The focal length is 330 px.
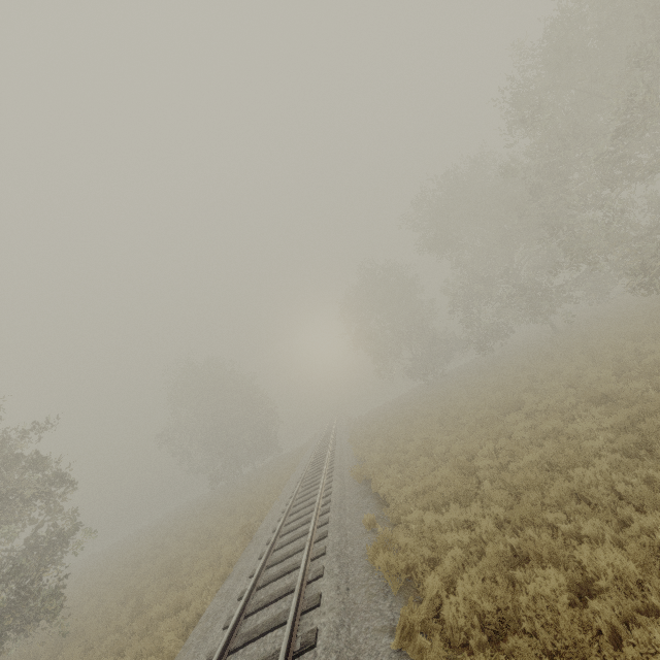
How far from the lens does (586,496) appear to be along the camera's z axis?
252 inches

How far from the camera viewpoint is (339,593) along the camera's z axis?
668 centimetres

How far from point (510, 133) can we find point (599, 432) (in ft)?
58.7

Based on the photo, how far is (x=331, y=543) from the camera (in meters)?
9.02

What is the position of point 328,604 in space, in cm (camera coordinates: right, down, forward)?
(-3, 531, 638)

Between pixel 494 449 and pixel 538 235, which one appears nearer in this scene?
pixel 494 449

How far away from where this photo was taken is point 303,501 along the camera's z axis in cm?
1485

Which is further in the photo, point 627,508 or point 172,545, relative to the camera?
point 172,545

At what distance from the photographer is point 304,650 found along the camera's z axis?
5387 mm

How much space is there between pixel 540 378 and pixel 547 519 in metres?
12.0

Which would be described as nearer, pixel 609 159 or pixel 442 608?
pixel 442 608

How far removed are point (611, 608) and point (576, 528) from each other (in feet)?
6.56

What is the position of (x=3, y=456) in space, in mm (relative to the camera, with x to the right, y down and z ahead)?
(-14272, 5524, 14430)

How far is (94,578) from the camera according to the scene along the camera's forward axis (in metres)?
24.4

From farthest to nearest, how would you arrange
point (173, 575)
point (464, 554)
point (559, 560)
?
point (173, 575) → point (464, 554) → point (559, 560)

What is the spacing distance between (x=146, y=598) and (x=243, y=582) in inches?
281

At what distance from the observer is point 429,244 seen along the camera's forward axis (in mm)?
30812

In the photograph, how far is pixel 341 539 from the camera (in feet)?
30.1

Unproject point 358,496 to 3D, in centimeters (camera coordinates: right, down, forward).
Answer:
(107, 627, 1241)

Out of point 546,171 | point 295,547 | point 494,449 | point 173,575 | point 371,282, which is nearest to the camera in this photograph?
point 295,547

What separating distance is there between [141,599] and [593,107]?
33842 millimetres
